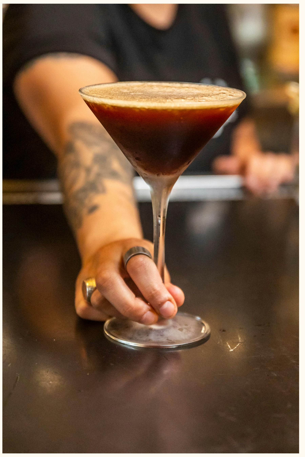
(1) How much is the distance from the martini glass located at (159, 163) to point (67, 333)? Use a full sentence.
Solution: The 3D distance between the martini glass located at (159, 163) and point (67, 333) comes to 13.4cm.
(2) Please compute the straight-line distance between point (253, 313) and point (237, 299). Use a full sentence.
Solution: The 3D distance between point (253, 313) and point (237, 299) comes to 2.6cm.
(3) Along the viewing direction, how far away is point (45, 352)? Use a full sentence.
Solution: Point (45, 352) appears at a camera distance of 49.5cm.
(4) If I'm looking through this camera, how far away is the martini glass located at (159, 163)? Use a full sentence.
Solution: The camera sees the martini glass located at (159, 163) at a depth of 49.7cm.
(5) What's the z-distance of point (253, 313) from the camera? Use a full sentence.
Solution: Point (253, 313) is at a depth of 55.1cm.
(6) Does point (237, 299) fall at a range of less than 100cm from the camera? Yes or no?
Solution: Yes
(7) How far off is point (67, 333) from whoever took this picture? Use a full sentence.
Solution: Looking through the camera, point (67, 333) is about 51.8cm away.
